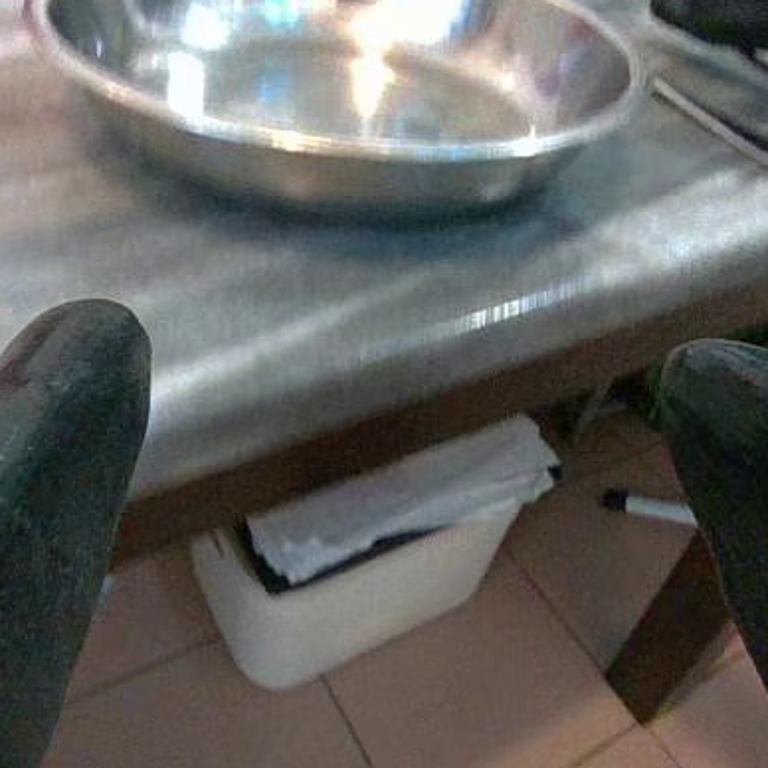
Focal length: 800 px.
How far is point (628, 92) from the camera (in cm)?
19.4
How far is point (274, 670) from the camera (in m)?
0.78
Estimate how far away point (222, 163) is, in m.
0.17
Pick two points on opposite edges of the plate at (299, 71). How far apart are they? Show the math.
Actual size ≈ 13.3 cm
Opposite edges: (39, 46), (632, 105)
Size in pixels = √((632 - 39)² + (105 - 46)²) = 596 px
